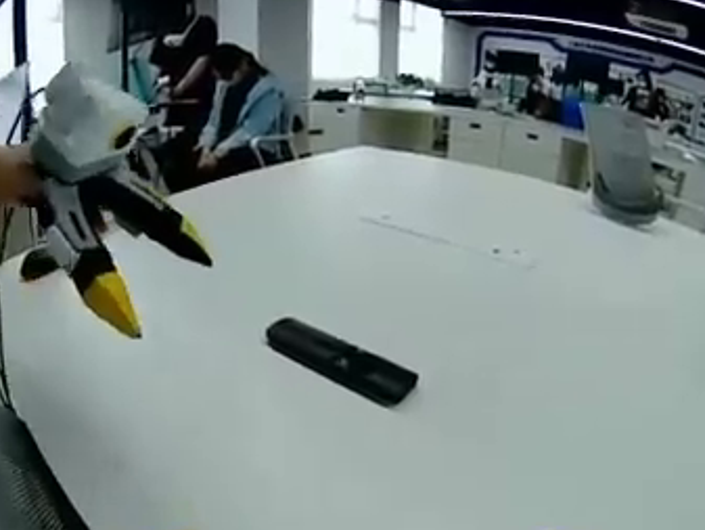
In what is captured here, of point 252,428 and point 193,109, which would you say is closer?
point 252,428

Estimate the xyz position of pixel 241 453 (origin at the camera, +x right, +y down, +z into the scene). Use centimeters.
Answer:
(-8.1, 13.2, 28.7)

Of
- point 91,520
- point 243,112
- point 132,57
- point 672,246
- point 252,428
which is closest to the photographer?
point 91,520

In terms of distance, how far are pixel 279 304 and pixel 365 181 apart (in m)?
0.562

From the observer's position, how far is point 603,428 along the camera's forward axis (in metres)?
0.299

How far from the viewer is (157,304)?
48.6cm

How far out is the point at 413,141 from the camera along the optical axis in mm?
3537

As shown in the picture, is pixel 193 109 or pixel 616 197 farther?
pixel 193 109

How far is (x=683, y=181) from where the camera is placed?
6.527ft

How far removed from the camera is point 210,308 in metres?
0.475

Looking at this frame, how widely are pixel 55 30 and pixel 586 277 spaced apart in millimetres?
4622

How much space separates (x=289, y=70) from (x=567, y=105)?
8.956ft

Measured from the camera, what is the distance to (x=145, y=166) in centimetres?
219.1

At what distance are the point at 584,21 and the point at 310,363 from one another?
588.3cm

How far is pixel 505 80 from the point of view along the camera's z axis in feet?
15.923

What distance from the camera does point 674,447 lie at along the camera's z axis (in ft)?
0.887

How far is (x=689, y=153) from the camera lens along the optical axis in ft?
7.253

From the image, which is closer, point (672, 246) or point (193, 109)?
point (672, 246)

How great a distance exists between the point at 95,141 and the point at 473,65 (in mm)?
6275

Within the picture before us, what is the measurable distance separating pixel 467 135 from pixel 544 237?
7.671 ft

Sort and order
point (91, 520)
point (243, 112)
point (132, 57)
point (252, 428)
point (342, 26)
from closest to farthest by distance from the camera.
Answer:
point (91, 520) < point (252, 428) < point (132, 57) < point (243, 112) < point (342, 26)

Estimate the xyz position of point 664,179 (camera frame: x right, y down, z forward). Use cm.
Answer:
(178.1, -58.5, 206.5)

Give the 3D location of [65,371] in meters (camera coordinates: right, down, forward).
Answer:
(-0.292, 0.094, 0.368)
